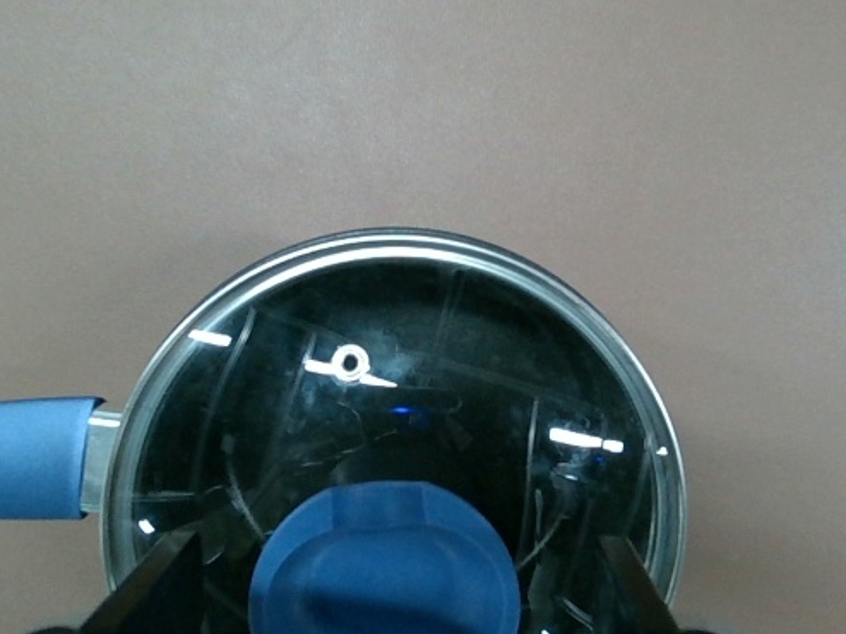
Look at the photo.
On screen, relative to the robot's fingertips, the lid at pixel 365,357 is higher.
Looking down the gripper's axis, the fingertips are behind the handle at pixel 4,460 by 1.2 inches.
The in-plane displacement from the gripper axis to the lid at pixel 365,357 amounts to 0.4 inches left and 1.7 inches up.
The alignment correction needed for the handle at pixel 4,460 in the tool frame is 4.7 inches left and 0.4 inches up.
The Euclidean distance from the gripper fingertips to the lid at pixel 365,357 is 2.0 inches.
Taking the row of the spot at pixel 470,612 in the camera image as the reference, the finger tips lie above it.
